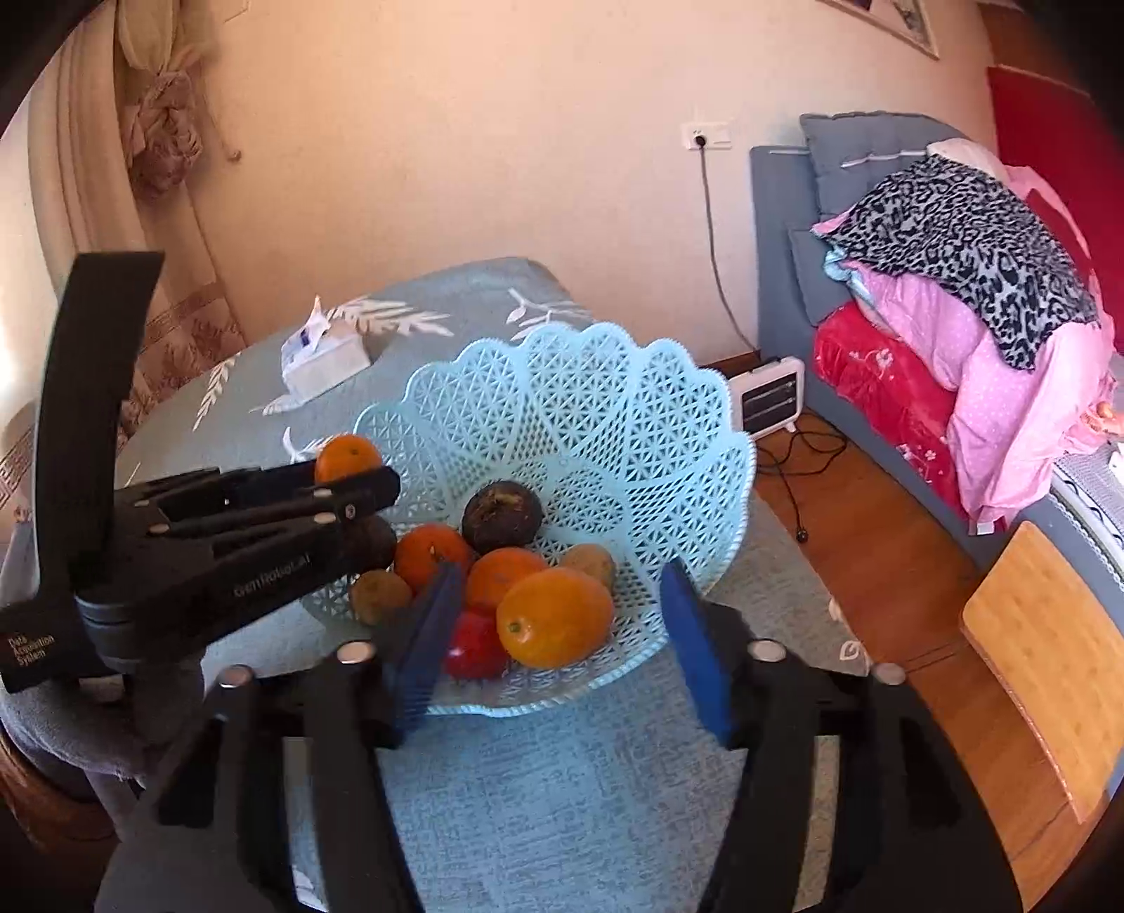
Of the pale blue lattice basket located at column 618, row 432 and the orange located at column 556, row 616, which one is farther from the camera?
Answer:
The pale blue lattice basket
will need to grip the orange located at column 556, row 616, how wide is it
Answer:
About 0.040 m
